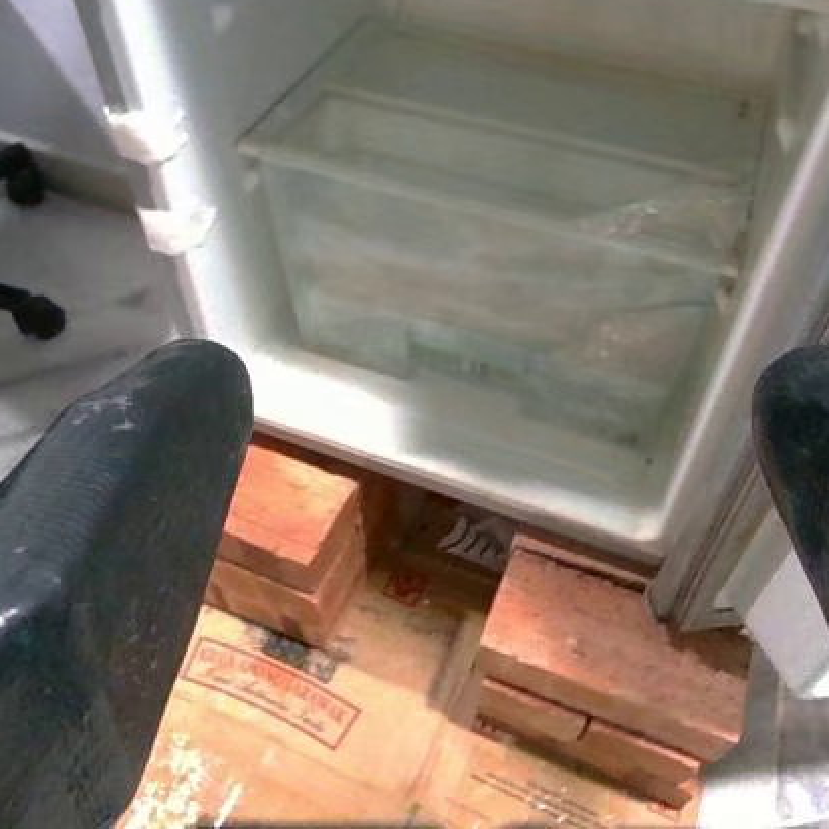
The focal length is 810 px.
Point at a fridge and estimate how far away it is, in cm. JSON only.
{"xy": [436, 309], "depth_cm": 67.6}
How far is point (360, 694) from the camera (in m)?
0.78
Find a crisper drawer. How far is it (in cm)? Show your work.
Position in the image: (535, 265)
Edges: (243, 150), (716, 292)
Span in pixels = sqrt((716 - 243)^2 + (292 - 150)^2) = 494 px
Physical span ≈ 36.5 cm
Distance = focal length * physical span / span in pixels = 810 * 36.5 / 494 = 59.8 cm
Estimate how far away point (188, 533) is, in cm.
8.0
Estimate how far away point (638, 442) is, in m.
0.70
